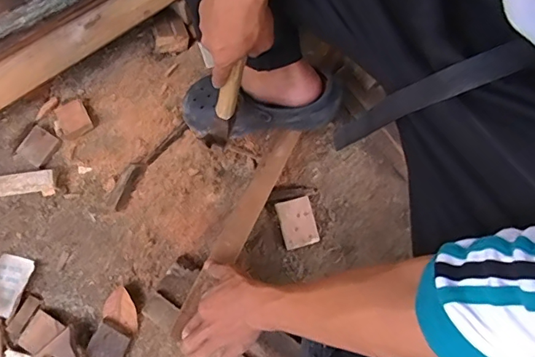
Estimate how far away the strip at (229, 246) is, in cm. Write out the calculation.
Opposite edges: (283, 133), (179, 335)
True size: about 34.5 cm
Size in pixels = sqrt((283 - 179)^2 + (335 - 133)^2) = 227 px
Focal length: about 460 px
Distance from the camera = focal length * true size / size in pixels = 460 * 34.5 / 227 = 69.9 cm
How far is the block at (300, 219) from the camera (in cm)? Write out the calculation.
Opposite edges: (291, 199), (303, 247)
True size: about 8.4 cm
Size in pixels = sqrt((303 - 291)^2 + (247 - 199)^2) = 49 px
Distance from the camera = focal length * true size / size in pixels = 460 * 8.4 / 49 = 78.9 cm
